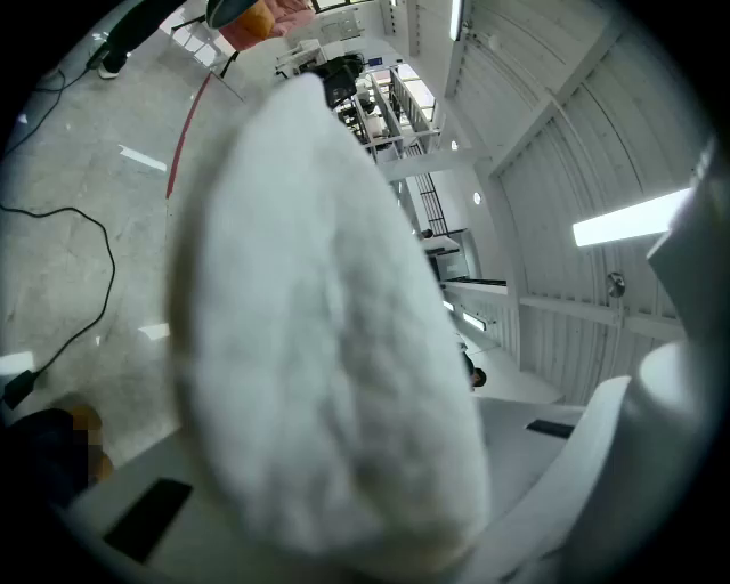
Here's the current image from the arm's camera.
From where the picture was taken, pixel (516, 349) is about 224.8 centimeters away.
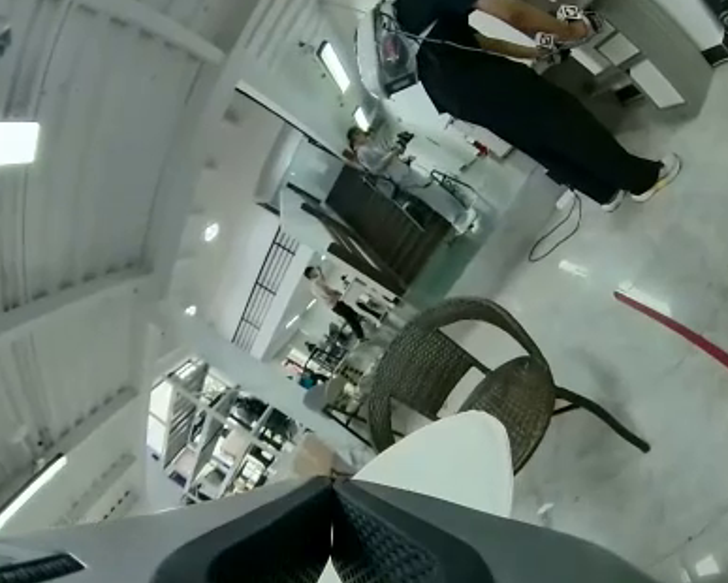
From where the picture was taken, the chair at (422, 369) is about 82.2 centimeters away.
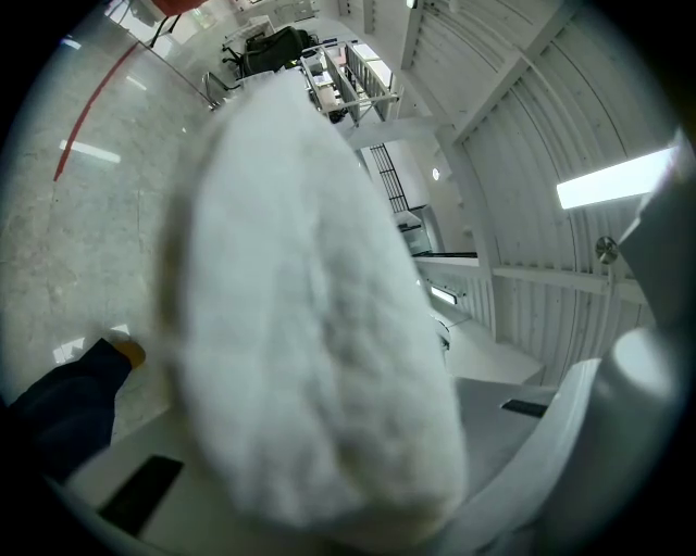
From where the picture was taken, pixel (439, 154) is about 507.9 centimeters away.
